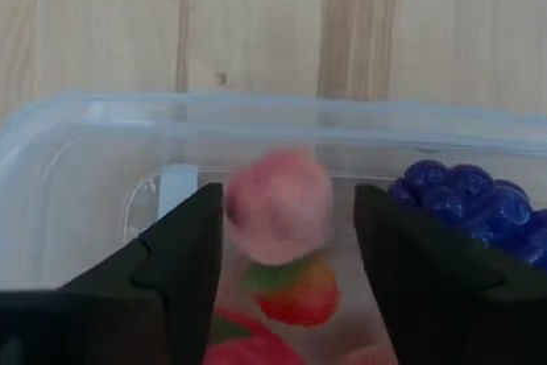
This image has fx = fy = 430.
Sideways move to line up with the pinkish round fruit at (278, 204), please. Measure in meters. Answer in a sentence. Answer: My estimate is 0.004 m left.
